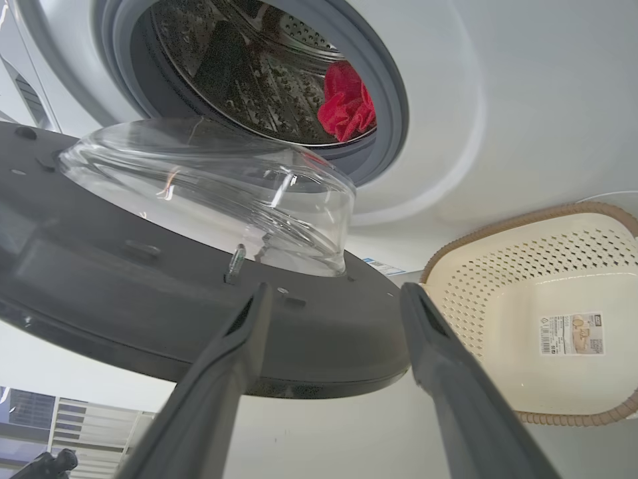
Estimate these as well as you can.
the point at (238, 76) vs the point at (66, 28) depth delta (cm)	36.5
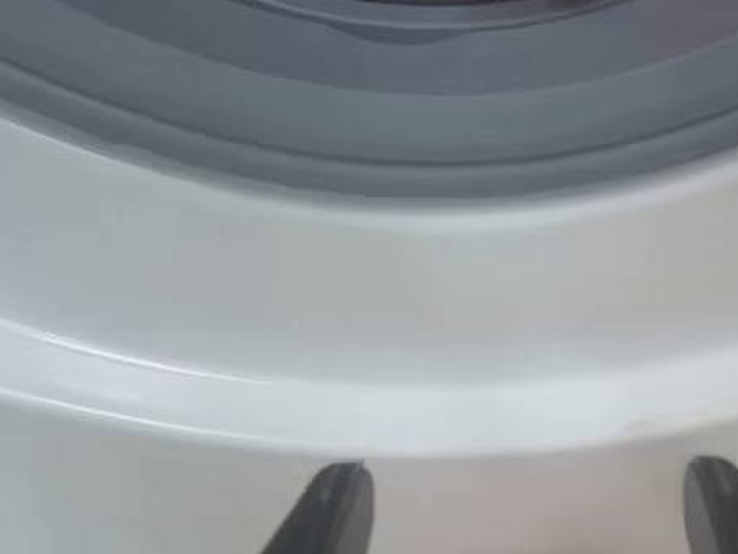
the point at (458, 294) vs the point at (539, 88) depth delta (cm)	3.6
